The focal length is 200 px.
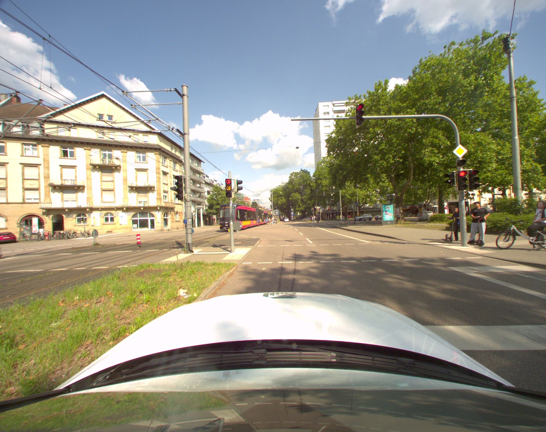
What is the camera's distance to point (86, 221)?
33.8 m

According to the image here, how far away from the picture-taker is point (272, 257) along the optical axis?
7599 millimetres

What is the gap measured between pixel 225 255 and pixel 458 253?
877 centimetres

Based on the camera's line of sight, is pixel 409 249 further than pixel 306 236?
No

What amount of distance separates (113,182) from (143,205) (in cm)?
620

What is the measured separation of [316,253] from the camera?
820 centimetres

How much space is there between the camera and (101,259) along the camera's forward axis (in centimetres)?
858

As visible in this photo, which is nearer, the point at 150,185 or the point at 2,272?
the point at 2,272

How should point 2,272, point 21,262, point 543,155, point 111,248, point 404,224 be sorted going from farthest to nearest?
point 543,155 > point 404,224 > point 111,248 > point 21,262 > point 2,272

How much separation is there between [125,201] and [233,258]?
3812 centimetres

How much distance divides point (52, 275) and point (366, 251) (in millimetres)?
10659

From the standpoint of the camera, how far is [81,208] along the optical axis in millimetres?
32979

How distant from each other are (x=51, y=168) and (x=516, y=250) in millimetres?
51653

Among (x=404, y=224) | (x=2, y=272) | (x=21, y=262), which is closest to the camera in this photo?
(x=2, y=272)

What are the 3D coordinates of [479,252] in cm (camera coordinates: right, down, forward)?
(735, 135, 740)

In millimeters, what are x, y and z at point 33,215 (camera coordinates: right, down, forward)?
(-37620, 101, 31580)

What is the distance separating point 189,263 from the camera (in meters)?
6.54

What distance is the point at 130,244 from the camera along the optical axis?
14.8 metres

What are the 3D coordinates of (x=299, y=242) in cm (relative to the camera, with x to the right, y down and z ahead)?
(130, 158, 1198)

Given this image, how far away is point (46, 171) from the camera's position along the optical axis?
32160mm

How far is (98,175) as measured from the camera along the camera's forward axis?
34740mm

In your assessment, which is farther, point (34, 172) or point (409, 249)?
point (34, 172)

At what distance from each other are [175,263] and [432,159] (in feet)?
75.1
